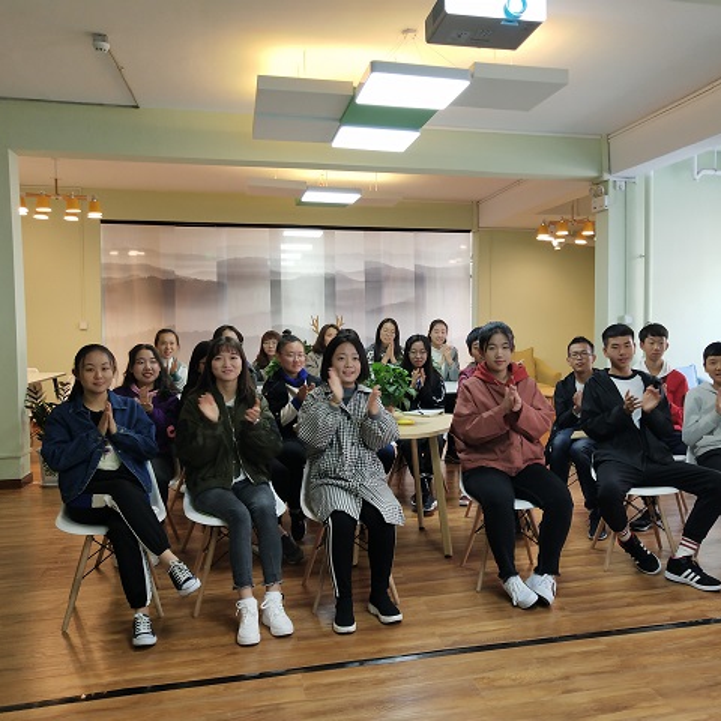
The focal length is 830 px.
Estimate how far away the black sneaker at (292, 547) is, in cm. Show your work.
Opposite edges: (287, 533), (291, 565)
Actual size parallel to the image plane ≈ 17.9 cm
Size in pixels = √((291 - 287)² + (565 - 533)²) = 32 px
Depth = focal length · actual size / size in pixels = 830 · 17.9 / 32 = 464.3 cm
